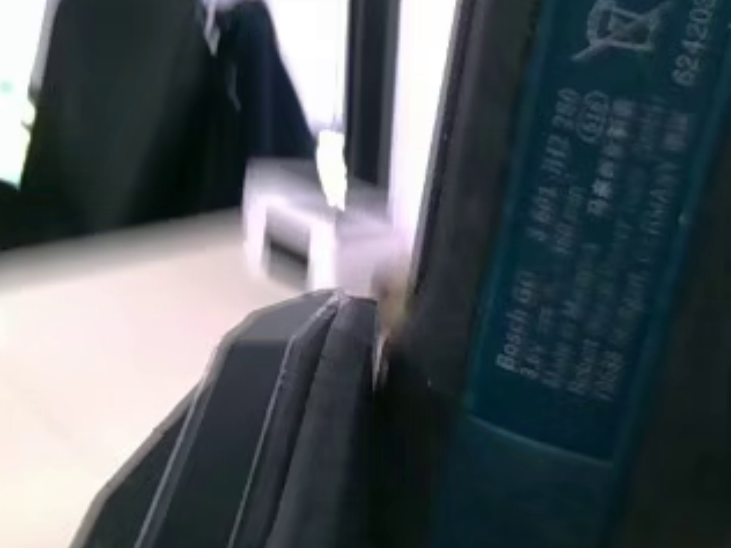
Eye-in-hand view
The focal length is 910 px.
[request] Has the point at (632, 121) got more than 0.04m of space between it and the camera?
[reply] yes
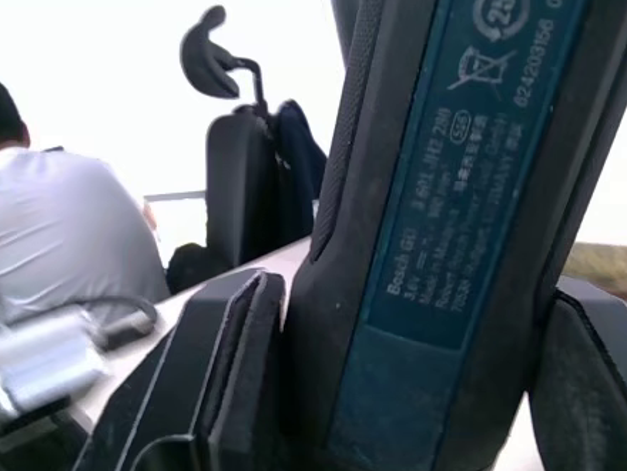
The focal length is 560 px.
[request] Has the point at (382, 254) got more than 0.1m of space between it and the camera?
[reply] no
